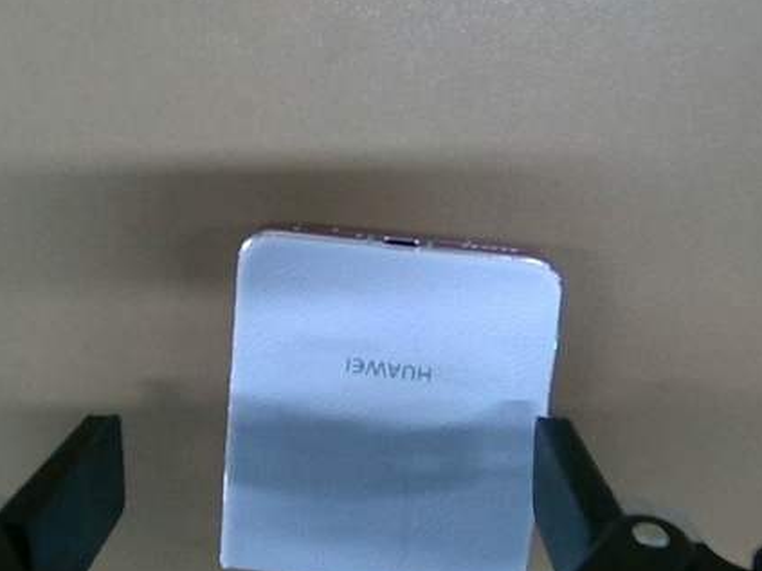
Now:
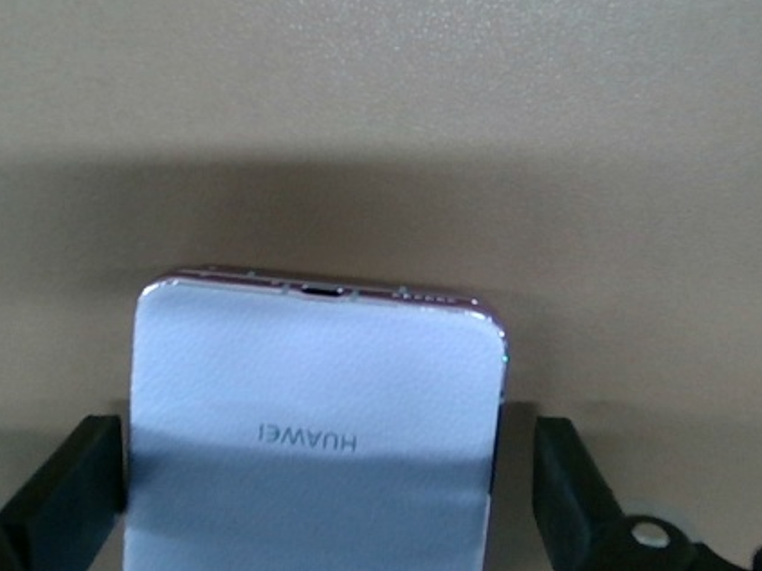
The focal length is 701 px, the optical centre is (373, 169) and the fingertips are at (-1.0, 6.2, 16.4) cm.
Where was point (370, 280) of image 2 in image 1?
[440, 235]
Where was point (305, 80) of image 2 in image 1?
[381, 59]
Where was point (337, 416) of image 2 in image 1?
[414, 350]
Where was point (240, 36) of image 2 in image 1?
[325, 21]
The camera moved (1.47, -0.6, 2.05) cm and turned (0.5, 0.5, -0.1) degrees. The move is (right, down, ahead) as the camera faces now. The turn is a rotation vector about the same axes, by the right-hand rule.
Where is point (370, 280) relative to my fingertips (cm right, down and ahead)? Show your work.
Same point in image 1: (440, 235)
Lens distortion: small
Corrected for the turn = (440, 235) rotated by (-0.5, -0.5, 0.1) degrees = (434, 241)
Disparity in x = 434 - 370 = 64 px
Pixels from centre = 434 - 373 = 61 px
Depth = (focal length * move right - pixels from centre * move ahead) / disparity = (701 * 1.47 - 61 * 2.05) / 64 = (1030.47 - 125.05) / 64 = 905.42 / 64 = 14.1 cm
Right of the camera = (x - centre x) * depth / focal length = (370 - 373) * 14.1 / 701 = -0.1 cm
Down from the camera = (y - centre y) * depth / focal length = (280 - 169) * 14.1 / 701 = 2.2 cm
From the fingertips = (right, down, depth) - fingertips = (-0.1, 2.2, 14.1) - (-1.0, 6.2, 16.4) = (0.9, -4.0, -2.3) cm
Would the fingertips close on that exact spot? no
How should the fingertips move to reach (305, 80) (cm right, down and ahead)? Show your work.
Same point in image 1: (381, 59)
Lens distortion: small
Corrected for the turn = (381, 59) rotated by (-0.5, -0.5, 0.1) degrees = (375, 65)
Disparity in x = 375 - 305 = 70 px
Pixels from centre = 375 - 373 = 2 px
Depth = (focal length * move right - pixels from centre * move ahead) / disparity = (701 * 1.47 - 2 * 2.05) / 70 = (1030.47 - 4.1) / 70 = 1026.37 / 70 = 14.7 cm
Right of the camera = (x - centre x) * depth / focal length = (305 - 373) * 14.7 / 701 = -1.4 cm
Down from the camera = (y - centre y) * depth / focal length = (80 - 169) * 14.7 / 701 = -1.9 cm
From the fingertips = (right, down, depth) - fingertips = (-1.4, -1.9, 14.7) - (-1.0, 6.2, 16.4) = (-0.4, -8.1, -1.7) cm
Would the fingertips close on that exact spot? no
